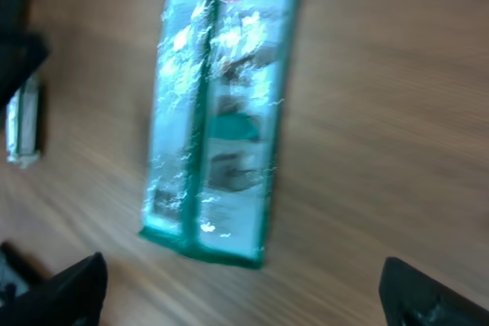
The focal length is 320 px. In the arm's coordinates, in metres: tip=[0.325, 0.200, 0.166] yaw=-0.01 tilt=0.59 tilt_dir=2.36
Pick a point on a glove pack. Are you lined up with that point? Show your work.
Glove pack: at (217, 128)
Where the gripper would land: (339, 193)
Offset right in the image ≈ -0.107 m
Offset up in the image ≈ 0.054 m
Image right, in the arm's axes = (cos(yaw), sin(yaw)) = (cos(-0.01), sin(-0.01)) = (1.000, -0.010)
Image up, in the arm's axes = (-sin(yaw), cos(yaw)) = (0.010, 1.000)
Move = offset right * image right + offset up * image up = -0.107 * (1.000, -0.010) + 0.054 * (0.010, 1.000) = (-0.106, 0.055) m
Goal = tip + move = (0.325, 0.200) + (-0.106, 0.055) = (0.219, 0.255) m
Length of the move = sqrt((-0.106)^2 + 0.055^2) = 0.119 m
Lined up (within 0.02 m)? 0.119 >= 0.02, so no
